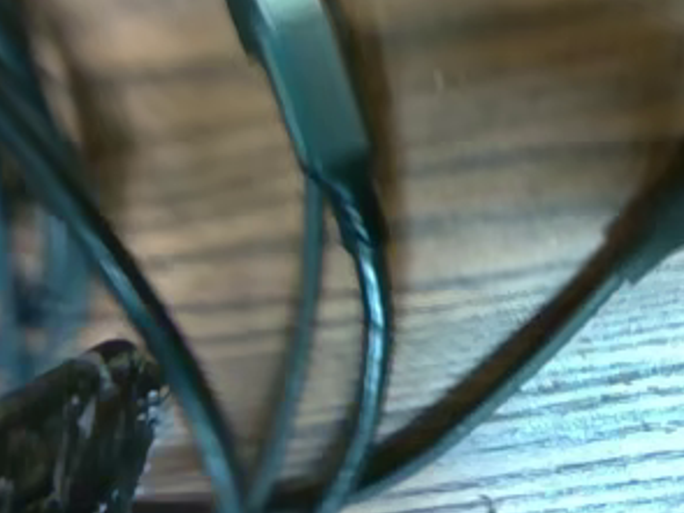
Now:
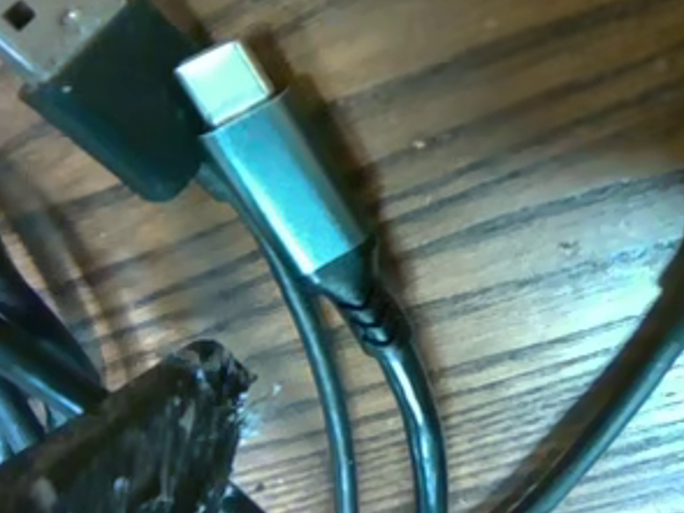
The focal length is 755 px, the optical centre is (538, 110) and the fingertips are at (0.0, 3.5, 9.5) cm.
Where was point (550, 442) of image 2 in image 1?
[476, 374]
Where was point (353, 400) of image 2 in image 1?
[323, 299]
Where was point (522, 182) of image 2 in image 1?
[513, 129]
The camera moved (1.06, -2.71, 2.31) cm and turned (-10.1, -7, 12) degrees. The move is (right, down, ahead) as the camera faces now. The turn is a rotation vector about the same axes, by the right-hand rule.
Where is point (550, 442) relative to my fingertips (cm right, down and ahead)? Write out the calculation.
Match in image 1: (476, 374)
Lens distortion: small
Without the rotation = (476, 374) rotated by (10.1, 7, -12) degrees = (609, 230)
Disparity in y = 230 − 442 = -212 px
Pixels from centre = 230 − 110 = 120 px
Depth = (focal length × move down − pixels from centre × move ahead) ÷ disparity = (755 × (-2.71) − 120 × 2.31) ÷ (-212) = (-2046.05 − 277.2) ÷ (-212) = -2323.25 ÷ (-212) = 11.0 cm
Right of the camera = (x − centre x) × depth ÷ focal length = (550 − 538) × 11.0 ÷ 755 = 0.2 cm
Down from the camera = (y − centre y) × depth ÷ focal length = (442 − 110) × 11.0 ÷ 755 = 4.8 cm
From the fingertips = (right, down, depth) − fingertips = (0.2, 4.8, 11.0) − (0.0, 3.5, 9.5) = (0.2, 1.3, 1.5) cm
Between the fingers? no
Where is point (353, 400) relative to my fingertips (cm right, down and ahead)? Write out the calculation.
Match in image 1: (323, 299)
Lens distortion: small
Without the rotation = (323, 299) rotated by (10.1, 7, -12) degrees = (452, 189)
Disparity in y = 189 − 400 = -211 px
Pixels from centre = 189 − 110 = 79 px
Depth = (focal length × move down − pixels from centre × move ahead) ÷ disparity = (755 × (-2.71) − 79 × 2.31) ÷ (-211) = (-2046.05 − 182.49) ÷ (-211) = -2228.54 ÷ (-211) = 10.6 cm
Right of the camera = (x − centre x) × depth ÷ focal length = (353 − 538) × 10.6 ÷ 755 = -2.6 cm
Down from the camera = (y − centre y) × depth ÷ focal length = (400 − 110) × 10.6 ÷ 755 = 4.1 cm
From the fingertips = (right, down, depth) − fingertips = (-2.6, 4.1, 10.6) − (0.0, 3.5, 9.5) = (-2.6, 0.6, 1.1) cm
Between the fingers? maybe
